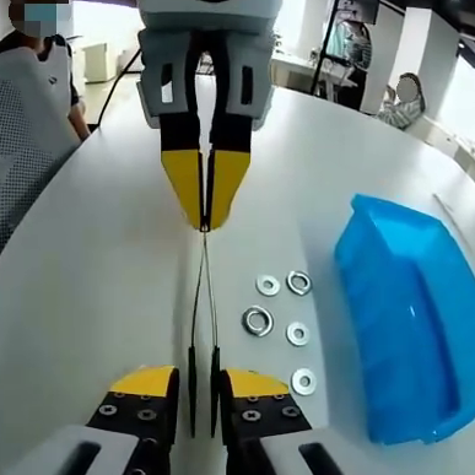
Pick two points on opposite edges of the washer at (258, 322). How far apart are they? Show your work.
True size ≈ 1.9 cm
Endpoints: (246, 310), (268, 332)
Apparent size = √((268 − 246)² + (332 − 310)²) = 31 px
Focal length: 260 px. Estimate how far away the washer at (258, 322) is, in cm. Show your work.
Depth = focal length × true size ÷ apparent size = 260 × 1.9 ÷ 31 = 15.9 cm
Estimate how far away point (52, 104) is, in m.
0.23
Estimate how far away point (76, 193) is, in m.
0.21
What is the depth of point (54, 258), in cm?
16.4
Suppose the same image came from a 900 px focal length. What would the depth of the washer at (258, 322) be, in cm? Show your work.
Depth = focal length × true size ÷ apparent size = 900 × 1.9 ÷ 31 = 55.2 cm
